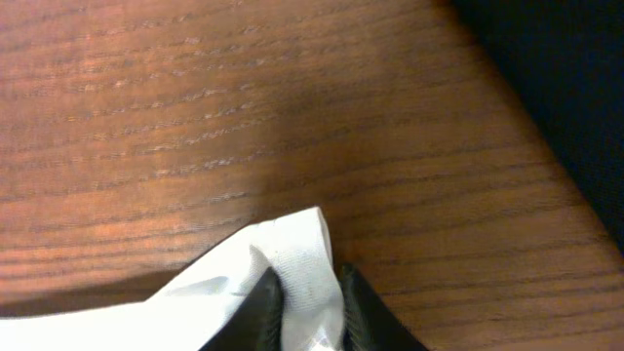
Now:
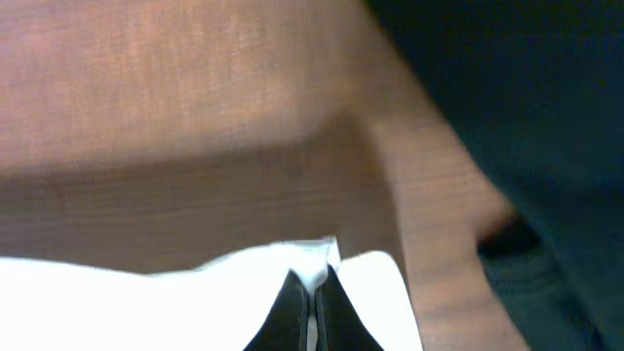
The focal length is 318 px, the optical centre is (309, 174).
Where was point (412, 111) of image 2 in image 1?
[522, 182]
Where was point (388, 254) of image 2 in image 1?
out of view
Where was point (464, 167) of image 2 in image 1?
[606, 272]
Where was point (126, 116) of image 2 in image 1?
[64, 168]
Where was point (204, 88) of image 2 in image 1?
[195, 131]
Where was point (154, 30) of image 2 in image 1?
[126, 42]
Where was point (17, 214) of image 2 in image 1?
out of view
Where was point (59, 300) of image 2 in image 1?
out of view
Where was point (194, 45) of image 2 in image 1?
[186, 66]
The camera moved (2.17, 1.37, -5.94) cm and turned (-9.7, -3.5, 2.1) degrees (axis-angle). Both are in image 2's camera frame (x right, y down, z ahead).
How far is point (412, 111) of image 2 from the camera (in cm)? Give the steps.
Same point in image 1: (522, 182)
Lens distortion: small
Corrected for the turn = (522, 182) rotated by (9.7, 3.5, -2.1) degrees = (554, 118)
Disparity in x = 554 - 412 = 142 px
Pixels from centre = 554 - 309 = 245 px
Depth = (focal length * move right - pixels from centre * move ahead) / disparity = (318 * 2.17 - 245 * (-5.94)) / 142 = (690.06 - (-1455.3)) / 142 = 2145.36 / 142 = 15.1 cm
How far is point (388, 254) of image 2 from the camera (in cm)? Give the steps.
Same point in image 1: out of view, so can't triangulate
Estimated depth ≈ 16.6 cm
